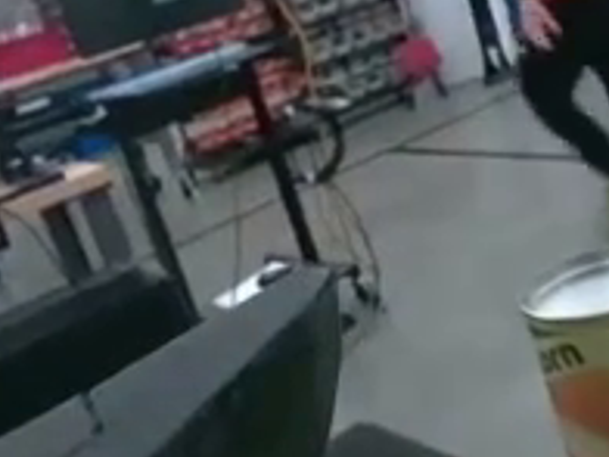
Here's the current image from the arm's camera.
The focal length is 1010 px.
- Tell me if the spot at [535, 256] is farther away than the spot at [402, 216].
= no
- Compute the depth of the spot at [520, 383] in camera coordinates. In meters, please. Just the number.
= 2.63
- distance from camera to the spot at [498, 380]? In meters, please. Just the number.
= 2.69
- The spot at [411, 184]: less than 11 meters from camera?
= yes
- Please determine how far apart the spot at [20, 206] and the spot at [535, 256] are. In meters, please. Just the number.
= 1.61
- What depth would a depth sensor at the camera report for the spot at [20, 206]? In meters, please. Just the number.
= 2.78
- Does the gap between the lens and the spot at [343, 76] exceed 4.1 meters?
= yes
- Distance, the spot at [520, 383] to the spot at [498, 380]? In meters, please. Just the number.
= 0.08
